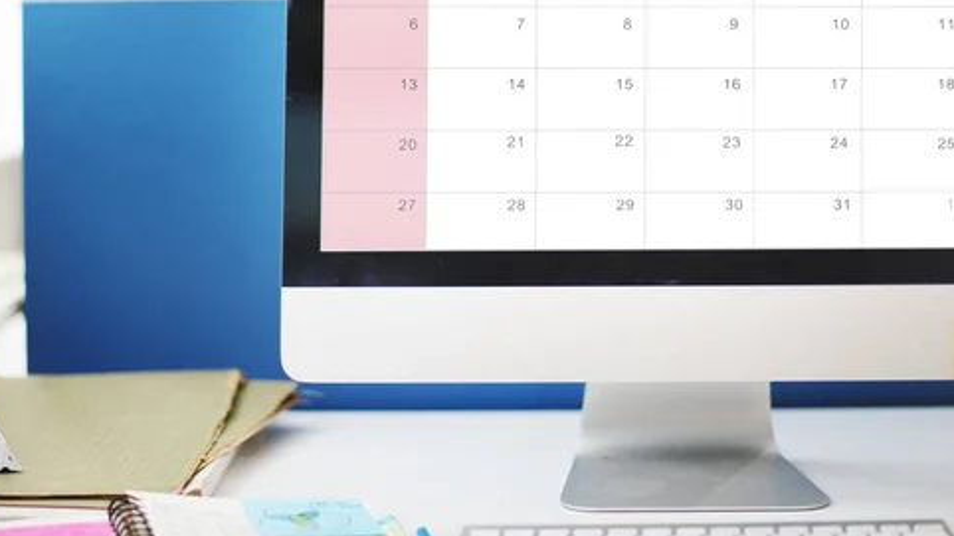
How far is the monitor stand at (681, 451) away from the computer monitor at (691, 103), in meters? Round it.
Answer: I get 0.23 meters.
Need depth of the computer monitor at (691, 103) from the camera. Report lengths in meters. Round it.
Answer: It's roughly 1.15 meters from the lens.
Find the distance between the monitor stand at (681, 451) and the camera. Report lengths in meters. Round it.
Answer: Looks like 1.21 meters.
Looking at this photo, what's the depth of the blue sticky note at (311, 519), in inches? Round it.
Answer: 42 inches.
